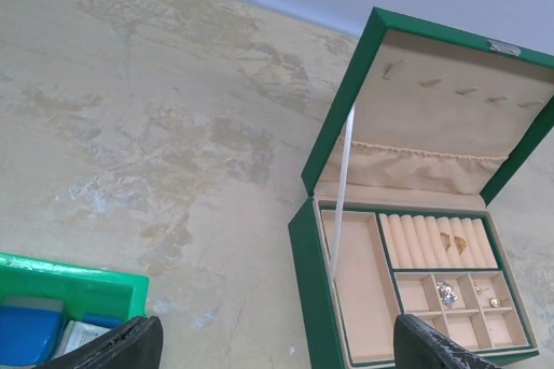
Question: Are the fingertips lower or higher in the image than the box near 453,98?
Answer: Lower

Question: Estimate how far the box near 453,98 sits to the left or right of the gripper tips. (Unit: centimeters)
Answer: Right by 14.7 cm

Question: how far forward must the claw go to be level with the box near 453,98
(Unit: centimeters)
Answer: 30.1 cm

